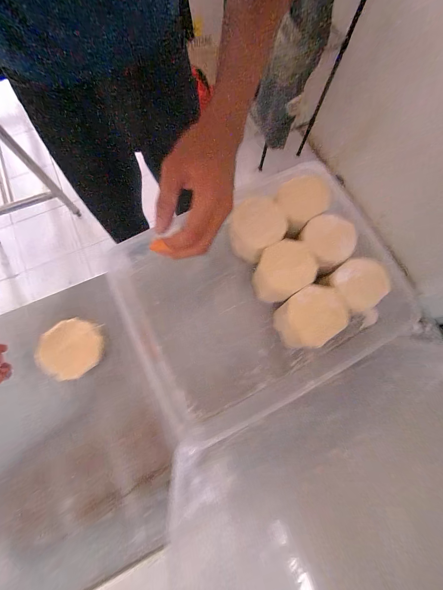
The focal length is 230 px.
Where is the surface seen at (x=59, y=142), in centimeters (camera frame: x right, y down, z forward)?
(-35.2, -33.0, 49.8)

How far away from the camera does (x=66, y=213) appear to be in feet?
4.04

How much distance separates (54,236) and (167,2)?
1.15 meters

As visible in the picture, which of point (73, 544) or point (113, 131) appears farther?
point (113, 131)

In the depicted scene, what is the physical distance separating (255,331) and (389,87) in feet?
1.18

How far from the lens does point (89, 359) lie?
338mm

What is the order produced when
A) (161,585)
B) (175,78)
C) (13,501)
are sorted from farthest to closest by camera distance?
(175,78) → (13,501) → (161,585)

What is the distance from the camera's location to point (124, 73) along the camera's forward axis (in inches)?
17.72

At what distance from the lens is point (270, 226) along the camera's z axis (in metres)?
0.35

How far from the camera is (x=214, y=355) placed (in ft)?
1.19

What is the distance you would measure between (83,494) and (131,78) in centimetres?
72.3

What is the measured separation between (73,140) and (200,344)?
20.94 inches

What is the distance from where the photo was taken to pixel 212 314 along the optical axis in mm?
379

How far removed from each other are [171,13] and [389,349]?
2.143 feet

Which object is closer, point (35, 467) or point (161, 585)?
point (161, 585)

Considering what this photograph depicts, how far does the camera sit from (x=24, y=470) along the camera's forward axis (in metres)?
0.32

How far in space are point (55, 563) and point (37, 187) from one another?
128.6 centimetres

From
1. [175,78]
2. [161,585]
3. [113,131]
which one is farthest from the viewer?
[113,131]

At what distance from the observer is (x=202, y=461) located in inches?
10.59

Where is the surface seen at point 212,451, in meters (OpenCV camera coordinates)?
(-0.011, 0.186, 0.273)

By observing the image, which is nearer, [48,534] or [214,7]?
[48,534]

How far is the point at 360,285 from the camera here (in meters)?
0.31

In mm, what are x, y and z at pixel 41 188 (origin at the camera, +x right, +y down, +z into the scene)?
(-835, -494, 1065)
